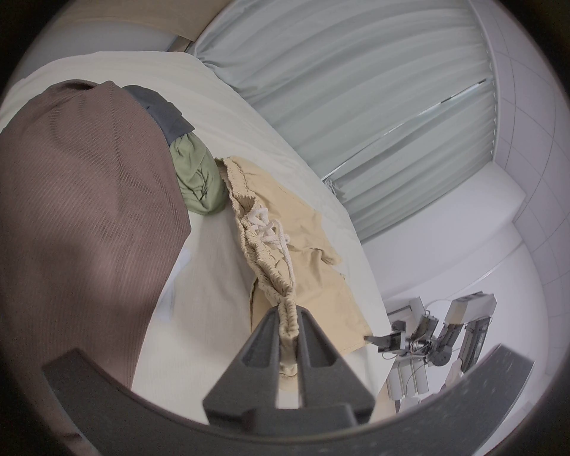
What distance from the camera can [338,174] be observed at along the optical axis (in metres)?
1.351

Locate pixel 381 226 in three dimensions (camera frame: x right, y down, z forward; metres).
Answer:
(1.319, -0.019, 1.905)

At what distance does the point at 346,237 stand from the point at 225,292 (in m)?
0.874

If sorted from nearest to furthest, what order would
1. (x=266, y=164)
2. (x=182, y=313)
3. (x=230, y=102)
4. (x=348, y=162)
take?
1. (x=182, y=313)
2. (x=266, y=164)
3. (x=230, y=102)
4. (x=348, y=162)

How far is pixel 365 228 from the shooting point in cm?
190.4

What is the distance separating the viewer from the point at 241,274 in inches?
8.47

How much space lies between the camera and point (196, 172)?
19.1 centimetres

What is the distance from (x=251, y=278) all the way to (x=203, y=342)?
0.373 ft

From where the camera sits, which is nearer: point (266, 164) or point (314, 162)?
point (266, 164)

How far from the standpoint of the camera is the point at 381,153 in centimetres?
116.1

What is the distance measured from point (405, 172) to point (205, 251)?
1884mm

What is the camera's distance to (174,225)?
0.147 meters

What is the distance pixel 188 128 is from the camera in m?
0.207

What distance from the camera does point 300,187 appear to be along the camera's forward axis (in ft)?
2.154

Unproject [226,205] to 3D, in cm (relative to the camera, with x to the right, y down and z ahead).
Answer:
(-10.1, -4.0, 25.4)

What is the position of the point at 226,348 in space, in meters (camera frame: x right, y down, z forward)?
(-0.066, 0.137, 0.141)

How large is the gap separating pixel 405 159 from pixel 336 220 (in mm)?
1057

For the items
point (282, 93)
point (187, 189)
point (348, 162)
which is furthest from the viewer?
point (348, 162)

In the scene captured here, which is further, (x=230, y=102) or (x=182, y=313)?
(x=230, y=102)

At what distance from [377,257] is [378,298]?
4.292 feet

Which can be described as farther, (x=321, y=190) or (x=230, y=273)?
(x=321, y=190)

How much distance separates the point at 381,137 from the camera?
1.040 m

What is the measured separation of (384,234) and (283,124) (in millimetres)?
1982
